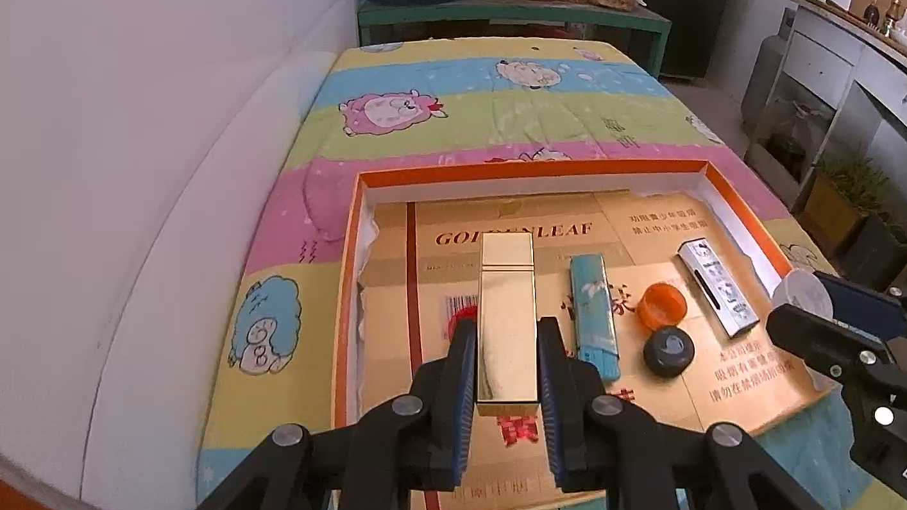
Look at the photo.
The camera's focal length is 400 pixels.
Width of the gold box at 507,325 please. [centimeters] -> 1.8 cm
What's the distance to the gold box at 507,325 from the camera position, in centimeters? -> 11.7 cm
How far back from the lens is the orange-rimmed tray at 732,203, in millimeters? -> 296 mm
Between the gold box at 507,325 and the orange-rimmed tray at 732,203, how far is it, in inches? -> 10.5 in
